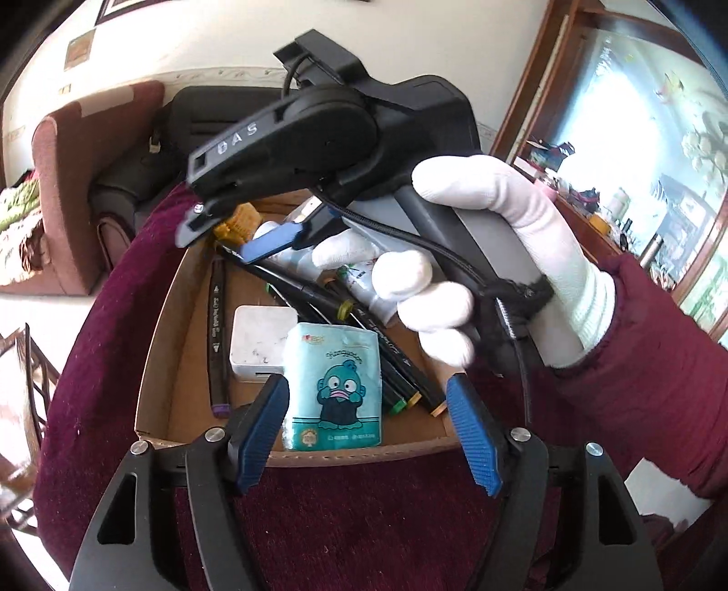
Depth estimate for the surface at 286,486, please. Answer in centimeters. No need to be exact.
13 cm
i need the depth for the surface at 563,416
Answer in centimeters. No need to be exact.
21 cm
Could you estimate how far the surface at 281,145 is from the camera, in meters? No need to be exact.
0.08 m
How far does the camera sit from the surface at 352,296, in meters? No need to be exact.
0.23 m
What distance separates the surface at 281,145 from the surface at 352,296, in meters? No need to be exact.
0.16 m
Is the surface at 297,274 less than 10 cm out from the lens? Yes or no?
no
